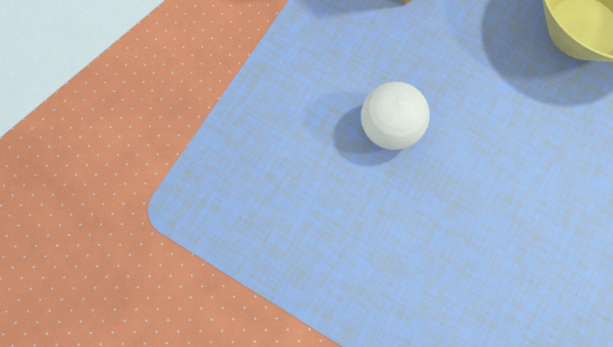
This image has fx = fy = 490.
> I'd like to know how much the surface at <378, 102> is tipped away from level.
38 deg.
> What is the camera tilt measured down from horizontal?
75 deg.
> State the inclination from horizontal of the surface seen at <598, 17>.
0 deg.
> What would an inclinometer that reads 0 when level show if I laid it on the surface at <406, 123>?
36 deg.
